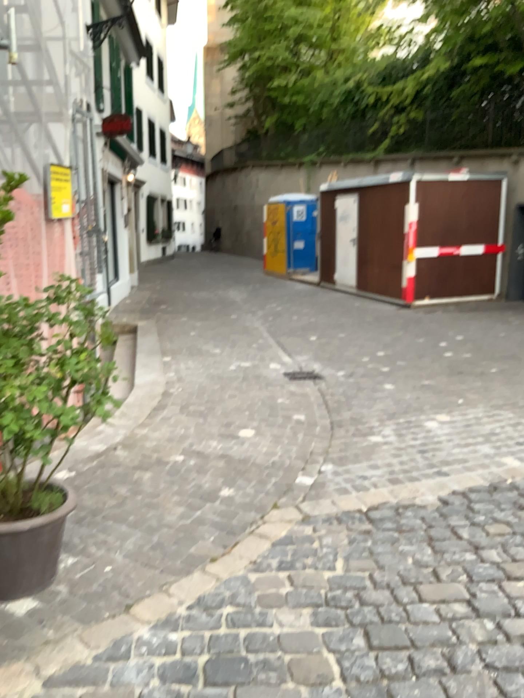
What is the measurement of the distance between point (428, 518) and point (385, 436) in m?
1.28

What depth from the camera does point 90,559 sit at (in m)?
2.71

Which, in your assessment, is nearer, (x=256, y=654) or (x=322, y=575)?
(x=256, y=654)

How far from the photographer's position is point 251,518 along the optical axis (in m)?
3.19

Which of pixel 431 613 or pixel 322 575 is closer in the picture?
pixel 431 613

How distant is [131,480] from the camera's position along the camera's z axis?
359 centimetres

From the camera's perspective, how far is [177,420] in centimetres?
468

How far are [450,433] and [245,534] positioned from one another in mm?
2126

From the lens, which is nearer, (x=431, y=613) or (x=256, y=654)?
(x=256, y=654)

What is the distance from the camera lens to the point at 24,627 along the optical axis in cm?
224

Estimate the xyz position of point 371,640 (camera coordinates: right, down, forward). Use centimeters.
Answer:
(41, 111, 223)

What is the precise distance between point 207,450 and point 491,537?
6.28 ft

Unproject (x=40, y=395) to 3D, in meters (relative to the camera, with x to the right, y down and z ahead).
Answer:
(-0.81, 0.18, 2.15)

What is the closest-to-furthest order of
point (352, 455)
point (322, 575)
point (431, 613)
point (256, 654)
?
point (256, 654) < point (431, 613) < point (322, 575) < point (352, 455)

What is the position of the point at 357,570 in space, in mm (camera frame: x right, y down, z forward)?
(434, 1026, 2711)

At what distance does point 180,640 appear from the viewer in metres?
2.19

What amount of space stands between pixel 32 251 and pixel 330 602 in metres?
3.25

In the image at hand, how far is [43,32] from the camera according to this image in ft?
14.6

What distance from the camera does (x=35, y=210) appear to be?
4.38 meters

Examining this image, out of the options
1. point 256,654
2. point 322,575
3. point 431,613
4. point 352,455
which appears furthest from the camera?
point 352,455

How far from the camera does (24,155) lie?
13.5ft

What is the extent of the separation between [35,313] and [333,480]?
214 centimetres

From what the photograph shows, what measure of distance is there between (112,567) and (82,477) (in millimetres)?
1084
